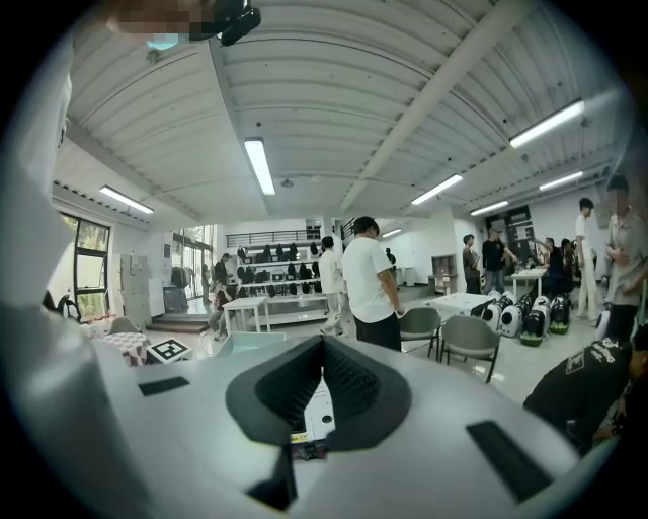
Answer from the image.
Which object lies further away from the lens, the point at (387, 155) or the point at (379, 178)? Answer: The point at (379, 178), by depth.
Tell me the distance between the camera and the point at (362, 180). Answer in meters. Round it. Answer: The depth is 2.7 m.
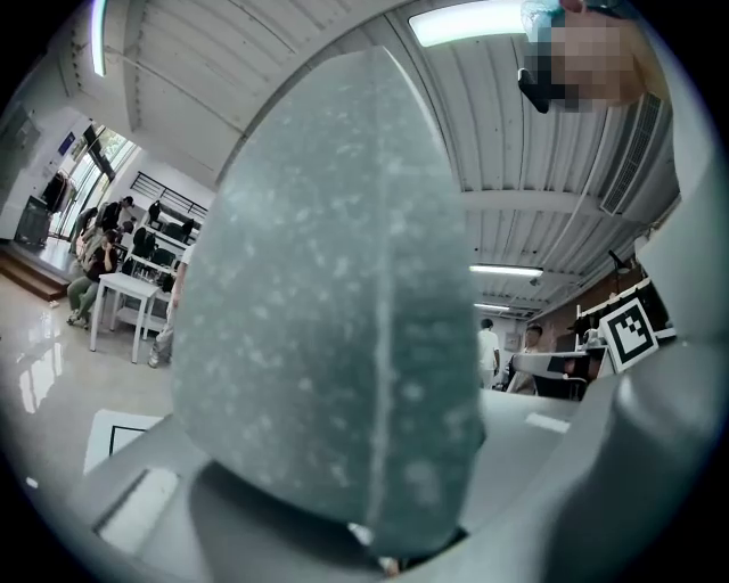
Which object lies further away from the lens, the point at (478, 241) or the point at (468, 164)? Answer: The point at (478, 241), by depth.
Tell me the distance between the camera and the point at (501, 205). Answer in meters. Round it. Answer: The depth is 1.5 m.
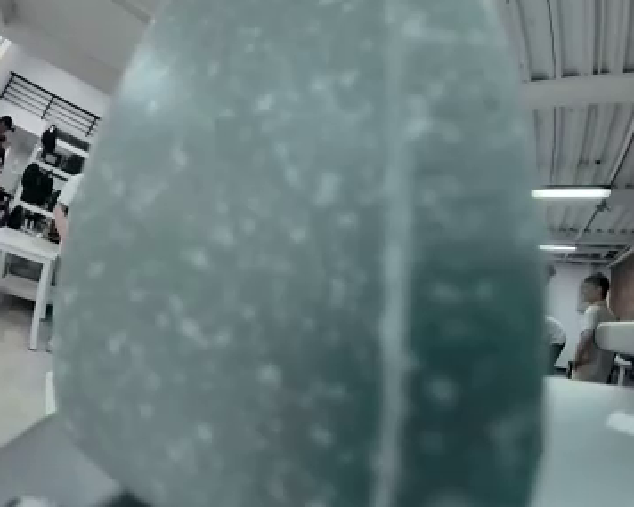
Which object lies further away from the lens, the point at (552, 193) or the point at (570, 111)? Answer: The point at (552, 193), by depth.
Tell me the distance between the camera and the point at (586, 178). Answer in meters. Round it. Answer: The depth is 2.3 m.
